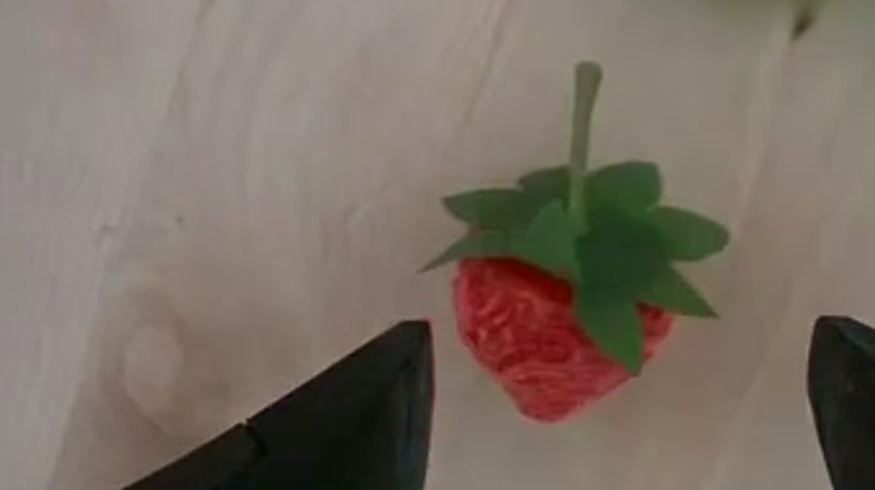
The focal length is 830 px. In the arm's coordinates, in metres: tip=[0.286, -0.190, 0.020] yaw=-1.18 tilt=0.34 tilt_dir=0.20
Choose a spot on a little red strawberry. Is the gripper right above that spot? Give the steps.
Little red strawberry: pixel (565, 298)
Going straight down, the gripper lands at: (603, 355)
Error right in the picture ~ -0.005 m
Error up in the picture ~ 0.007 m
Picture right, in the arm's axes = (cos(yaw), sin(yaw)) = (cos(-1.18), sin(-1.18)) = (0.381, -0.925)
Picture up, in the arm's axes = (-sin(yaw), cos(yaw)) = (0.925, 0.381)
Move = error right * picture right + error up * picture up = -0.005 * (0.381, -0.925) + 0.007 * (0.925, 0.381) = (0.005, 0.007) m
Target = tip + move = (0.286, -0.190) + (0.005, 0.007) = (0.291, -0.183) m
Distance to move = sqrt(0.005**2 + 0.007**2) = 0.009 m
Lined up (within 0.02 m)? 0.009 < 0.02, so yes
